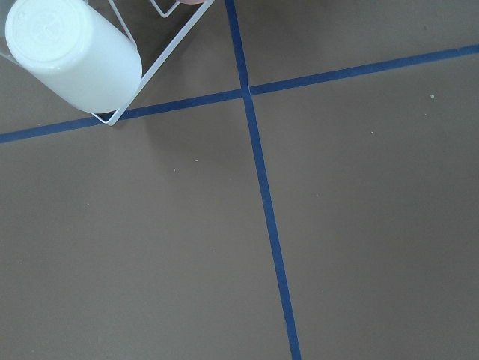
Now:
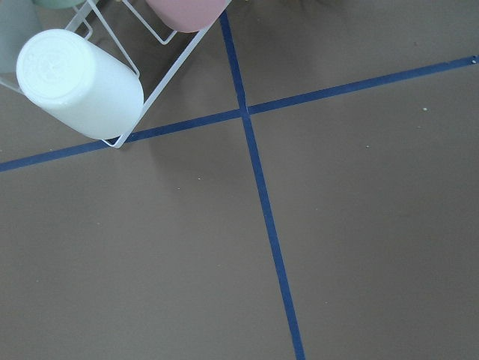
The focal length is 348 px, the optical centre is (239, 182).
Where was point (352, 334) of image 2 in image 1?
[349, 324]
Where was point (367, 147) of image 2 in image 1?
[372, 133]
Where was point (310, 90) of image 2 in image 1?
[315, 72]
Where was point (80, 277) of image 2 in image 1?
[69, 260]
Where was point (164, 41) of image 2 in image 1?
[164, 14]
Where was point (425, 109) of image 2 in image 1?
[432, 96]
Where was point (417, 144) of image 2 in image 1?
[422, 132]
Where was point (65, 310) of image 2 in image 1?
[52, 294]
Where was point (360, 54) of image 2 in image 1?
[368, 36]
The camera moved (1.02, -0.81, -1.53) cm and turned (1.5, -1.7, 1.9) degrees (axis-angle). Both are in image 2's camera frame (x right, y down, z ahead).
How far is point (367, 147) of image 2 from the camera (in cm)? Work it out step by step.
In image 1: (372, 133)
Lens distortion: small
With the camera's turn undone = (372, 133) rotated by (-1.5, 1.7, -1.9) degrees = (382, 137)
Shift in x = 382 - 367 = 15 px
Pixels from centre = 382 - 239 = 143 px
Depth = (focal length · move right - pixels from centre · move ahead) / shift = (348 · 1.02 - 143 · (-1.53)) / 15 = (354.96 - (-218.79)) / 15 = 573.75 / 15 = 38.2 cm
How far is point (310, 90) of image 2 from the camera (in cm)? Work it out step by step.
In image 1: (315, 72)
Lens distortion: small
With the camera's turn undone = (315, 72) rotated by (-1.5, 1.7, -1.9) degrees = (322, 79)
Shift in x = 322 - 310 = 12 px
Pixels from centre = 322 - 239 = 83 px
Depth = (focal length · move right - pixels from centre · move ahead) / shift = (348 · 1.02 - 83 · (-1.53)) / 12 = (354.96 - (-126.99)) / 12 = 481.95 / 12 = 40.2 cm
